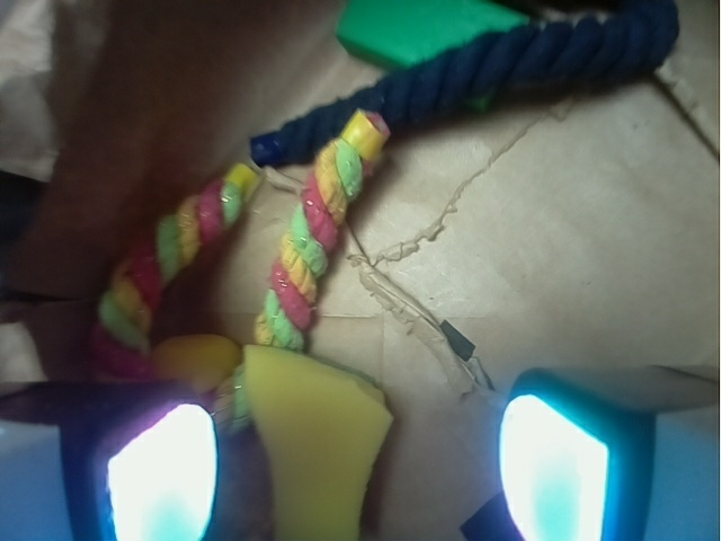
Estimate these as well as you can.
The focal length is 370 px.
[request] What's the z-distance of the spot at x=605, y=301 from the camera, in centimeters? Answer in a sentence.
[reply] From the lens, the spot at x=605, y=301 is about 11.2 cm away.
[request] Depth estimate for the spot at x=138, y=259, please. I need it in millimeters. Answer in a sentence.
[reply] Measured from the camera, the spot at x=138, y=259 is 130 mm away.
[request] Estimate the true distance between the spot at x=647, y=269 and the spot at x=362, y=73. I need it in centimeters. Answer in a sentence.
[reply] As the crow flies, the spot at x=647, y=269 to the spot at x=362, y=73 is 11.9 cm.
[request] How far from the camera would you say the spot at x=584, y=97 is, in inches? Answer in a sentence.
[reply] The spot at x=584, y=97 has a depth from the camera of 4.6 in.
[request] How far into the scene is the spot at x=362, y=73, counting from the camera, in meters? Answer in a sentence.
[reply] The camera sees the spot at x=362, y=73 at a depth of 0.140 m.
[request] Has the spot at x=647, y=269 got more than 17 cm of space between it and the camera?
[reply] No
